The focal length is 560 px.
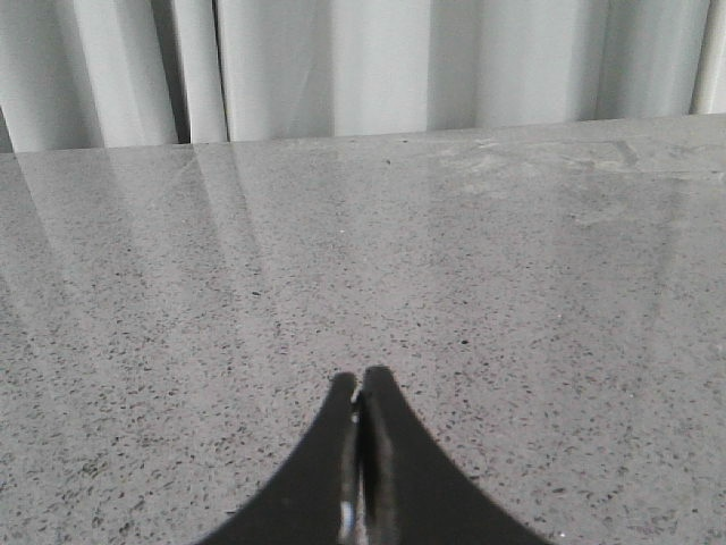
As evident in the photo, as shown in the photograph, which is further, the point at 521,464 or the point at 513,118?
the point at 513,118

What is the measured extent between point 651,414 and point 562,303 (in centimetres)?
8.5

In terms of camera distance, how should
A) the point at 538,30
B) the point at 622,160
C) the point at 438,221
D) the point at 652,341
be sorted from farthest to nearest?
the point at 538,30, the point at 622,160, the point at 438,221, the point at 652,341

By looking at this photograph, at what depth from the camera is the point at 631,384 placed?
23.8 centimetres

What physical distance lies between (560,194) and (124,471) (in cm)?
36.1

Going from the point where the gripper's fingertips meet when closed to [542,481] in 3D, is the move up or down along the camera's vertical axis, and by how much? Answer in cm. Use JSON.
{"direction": "down", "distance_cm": 4.5}

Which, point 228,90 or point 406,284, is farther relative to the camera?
point 228,90

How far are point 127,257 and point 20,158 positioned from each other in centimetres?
35.5

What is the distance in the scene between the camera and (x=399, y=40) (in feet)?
1.98

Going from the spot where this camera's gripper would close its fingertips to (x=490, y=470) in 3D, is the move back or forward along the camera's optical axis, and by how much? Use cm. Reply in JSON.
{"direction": "forward", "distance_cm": 8.5}

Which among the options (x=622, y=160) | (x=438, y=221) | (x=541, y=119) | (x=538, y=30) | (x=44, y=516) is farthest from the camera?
(x=541, y=119)

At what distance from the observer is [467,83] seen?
25.11 inches

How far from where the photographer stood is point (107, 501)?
0.20m

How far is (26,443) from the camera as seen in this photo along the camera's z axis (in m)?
0.23

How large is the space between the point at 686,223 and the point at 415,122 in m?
0.34

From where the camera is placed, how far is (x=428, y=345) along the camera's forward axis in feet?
0.89

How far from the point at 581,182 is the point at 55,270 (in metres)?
0.40

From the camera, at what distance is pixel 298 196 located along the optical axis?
0.47 metres

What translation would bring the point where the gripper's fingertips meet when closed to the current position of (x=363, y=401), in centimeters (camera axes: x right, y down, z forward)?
(-0.2, -0.7, -2.0)

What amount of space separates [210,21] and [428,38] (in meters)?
0.23

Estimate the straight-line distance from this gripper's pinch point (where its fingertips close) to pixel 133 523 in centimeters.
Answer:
12.2

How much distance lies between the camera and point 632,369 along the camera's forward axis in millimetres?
246

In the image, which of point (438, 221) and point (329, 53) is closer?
point (438, 221)

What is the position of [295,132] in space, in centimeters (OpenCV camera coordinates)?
(-7.5, -15.0, 66.1)

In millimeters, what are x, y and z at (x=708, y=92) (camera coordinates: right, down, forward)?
(391, -186, 630)

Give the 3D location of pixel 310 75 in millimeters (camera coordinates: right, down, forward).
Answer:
(-55, -206, 629)

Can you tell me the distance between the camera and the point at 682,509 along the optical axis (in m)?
0.18
